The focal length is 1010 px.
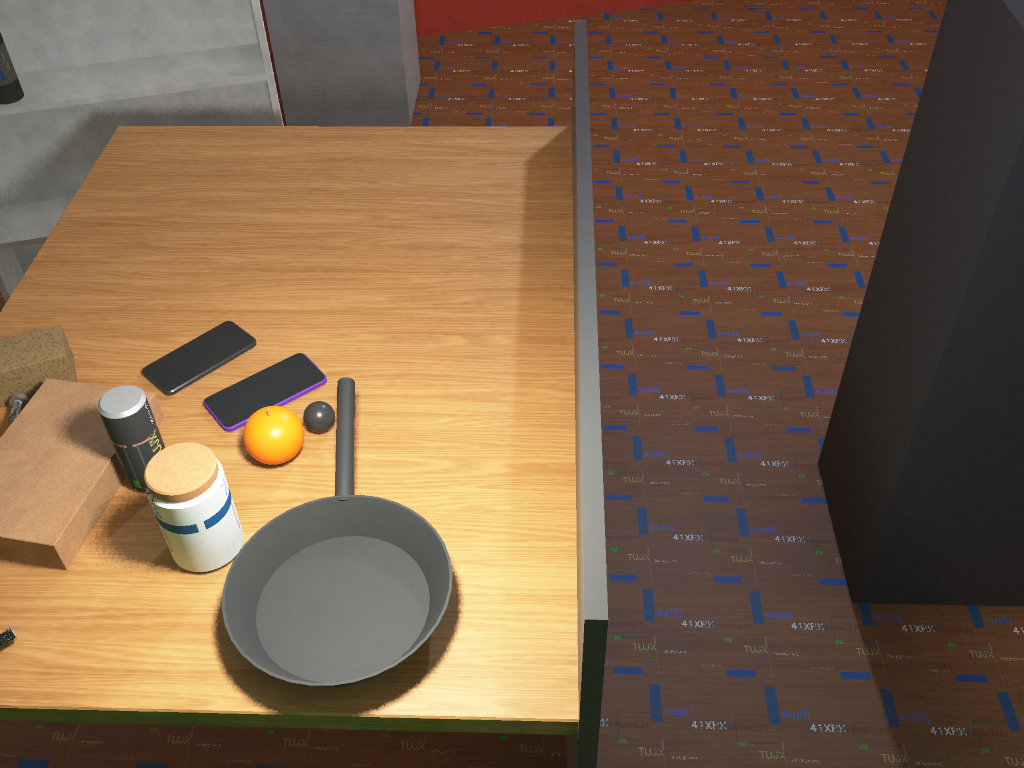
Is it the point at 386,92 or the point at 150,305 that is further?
the point at 386,92

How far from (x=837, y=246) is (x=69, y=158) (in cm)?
192.4

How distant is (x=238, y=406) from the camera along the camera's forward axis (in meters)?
1.31

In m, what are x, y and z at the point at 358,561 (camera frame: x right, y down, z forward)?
(-0.171, 0.198, 1.129)

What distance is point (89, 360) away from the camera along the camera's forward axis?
4.560ft

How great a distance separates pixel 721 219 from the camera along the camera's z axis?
2.81 meters

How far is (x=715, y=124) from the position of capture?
318.3cm

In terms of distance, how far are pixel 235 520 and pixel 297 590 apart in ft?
0.34

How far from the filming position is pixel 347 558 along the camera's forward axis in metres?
1.13

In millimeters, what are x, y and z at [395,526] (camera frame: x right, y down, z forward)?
(-131, 161, 1140)

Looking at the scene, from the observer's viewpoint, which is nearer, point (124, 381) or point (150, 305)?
point (124, 381)

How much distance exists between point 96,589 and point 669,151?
236.2cm

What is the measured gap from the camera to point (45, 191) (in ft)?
7.66

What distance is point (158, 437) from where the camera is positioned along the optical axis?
3.875ft

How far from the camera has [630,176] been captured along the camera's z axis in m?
2.97

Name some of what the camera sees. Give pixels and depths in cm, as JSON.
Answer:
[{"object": "bolt", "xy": [17, 405], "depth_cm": 130.4}, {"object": "ball", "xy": [319, 416], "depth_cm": 125.4}]

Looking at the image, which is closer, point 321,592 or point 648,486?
point 321,592

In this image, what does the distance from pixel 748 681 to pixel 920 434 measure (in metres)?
0.54
